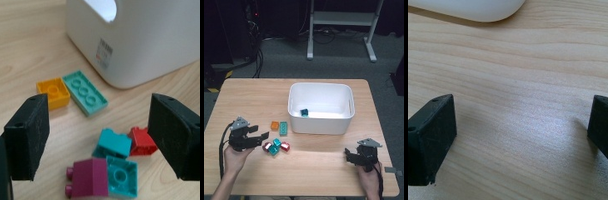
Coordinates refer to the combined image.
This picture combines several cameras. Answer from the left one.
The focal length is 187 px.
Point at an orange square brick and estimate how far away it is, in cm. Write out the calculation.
Pixel: (53, 93)
Edge pixels: (47, 80), (60, 106)
Span in pixels = √((60 − 47)² + (106 − 80)²) = 29 px
True span ≈ 3.6 cm
Distance = focal length × true span ÷ span in pixels = 187 × 3.6 ÷ 29 = 23.2 cm
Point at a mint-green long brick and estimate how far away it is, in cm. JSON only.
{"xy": [85, 93], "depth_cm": 24.5}
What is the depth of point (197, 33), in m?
0.227
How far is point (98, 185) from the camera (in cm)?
15.7
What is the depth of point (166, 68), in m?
0.268
